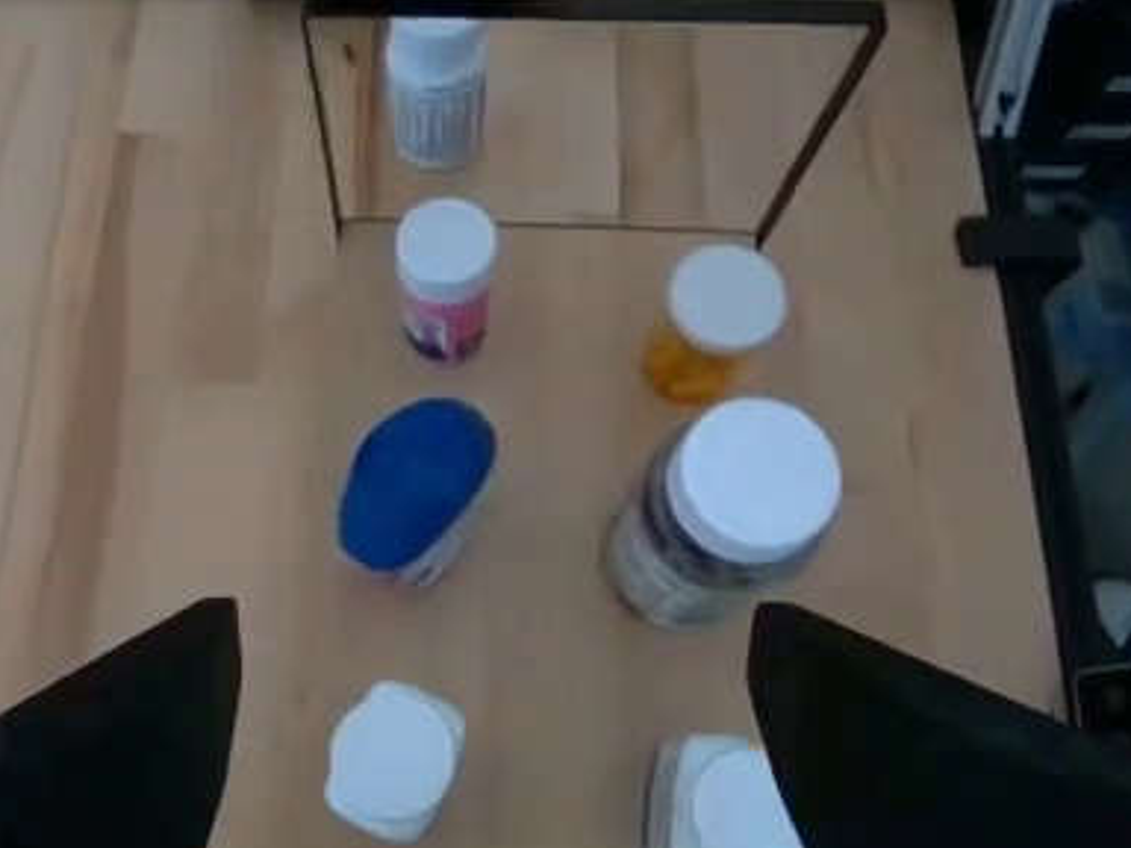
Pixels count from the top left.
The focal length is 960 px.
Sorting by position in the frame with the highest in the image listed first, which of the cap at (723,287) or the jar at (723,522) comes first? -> The cap.
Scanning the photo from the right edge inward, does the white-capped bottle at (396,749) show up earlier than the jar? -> No.
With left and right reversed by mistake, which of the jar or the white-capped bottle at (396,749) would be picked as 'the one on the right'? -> The white-capped bottle.
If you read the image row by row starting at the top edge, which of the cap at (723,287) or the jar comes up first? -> The cap.
